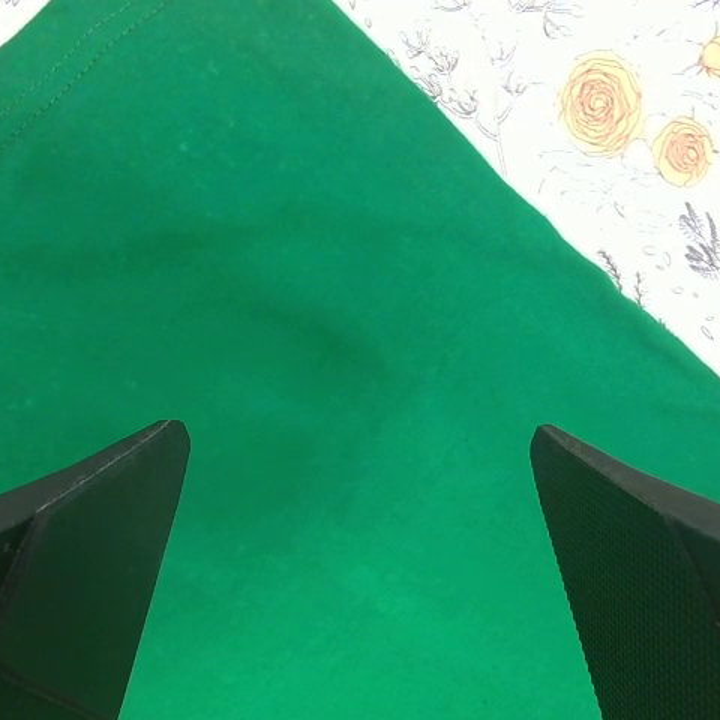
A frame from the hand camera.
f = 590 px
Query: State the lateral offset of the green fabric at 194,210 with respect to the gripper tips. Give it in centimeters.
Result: 5.4 cm to the left.
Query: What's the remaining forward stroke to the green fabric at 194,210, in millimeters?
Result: 81 mm.
